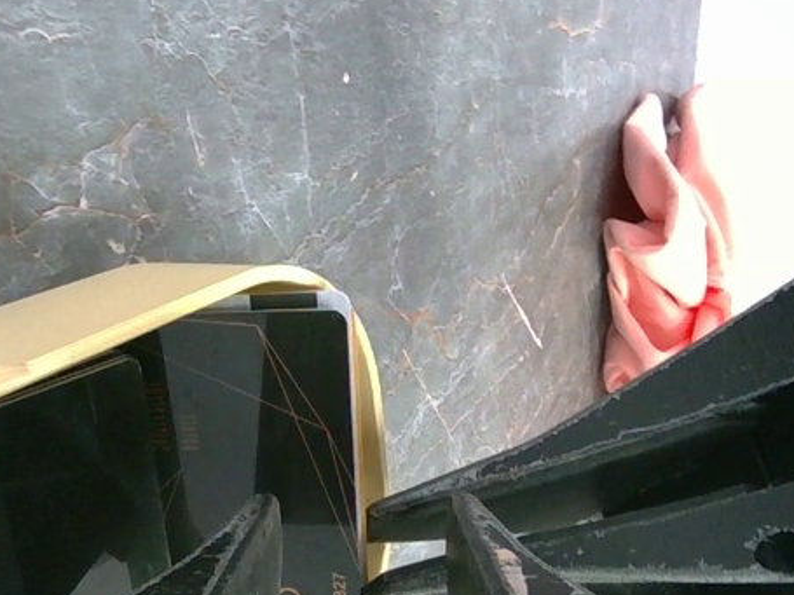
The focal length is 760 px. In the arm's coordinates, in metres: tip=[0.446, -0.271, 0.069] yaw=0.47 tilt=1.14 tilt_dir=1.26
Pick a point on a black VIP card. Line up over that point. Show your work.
Black VIP card: pixel (246, 370)
Spot straight below the gripper: (162, 468)
Offset right in the image: about -0.012 m, ignoring height (the point only appears right of the landing spot because of the viewpoint)
Offset up in the image: about 0.027 m
Image right, in the arm's axes = (cos(yaw), sin(yaw)) = (cos(0.47), sin(0.47)) = (0.892, 0.453)
Image up, in the arm's axes = (-sin(yaw), cos(yaw)) = (-0.453, 0.892)
Move = offset right * image right + offset up * image up = -0.012 * (0.892, 0.453) + 0.027 * (-0.453, 0.892) = (-0.023, 0.019) m
Goal = tip + move = (0.446, -0.271) + (-0.023, 0.019) = (0.423, -0.252) m
Distance to move = sqrt((-0.023)^2 + 0.019^2) = 0.030 m
Already lined up (within 0.02 m)? 0.030 >= 0.02, so no
